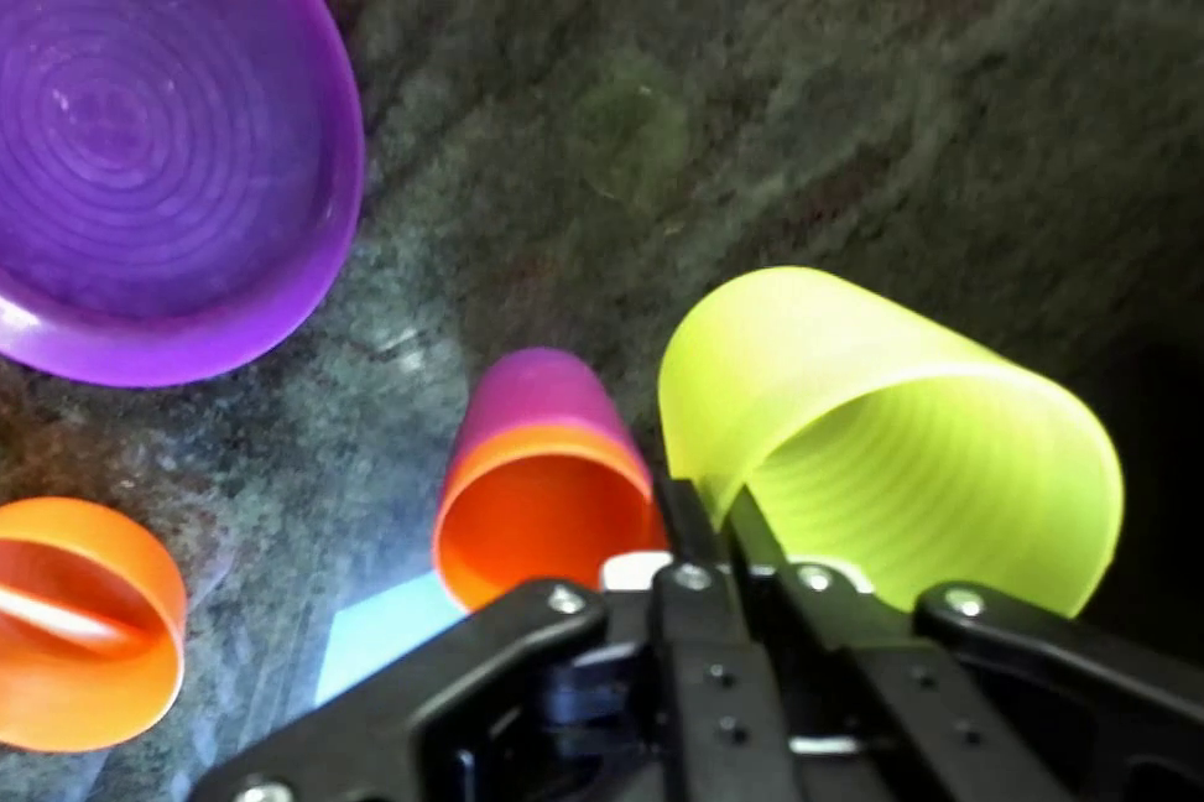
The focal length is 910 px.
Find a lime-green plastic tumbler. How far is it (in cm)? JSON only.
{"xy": [923, 462], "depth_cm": 21.3}
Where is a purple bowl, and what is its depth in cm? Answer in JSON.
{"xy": [87, 156], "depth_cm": 32.5}
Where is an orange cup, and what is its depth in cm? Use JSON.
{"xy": [37, 694], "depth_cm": 42.2}
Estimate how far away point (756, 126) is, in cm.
33.3
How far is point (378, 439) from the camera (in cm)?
39.1
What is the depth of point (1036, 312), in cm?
37.3
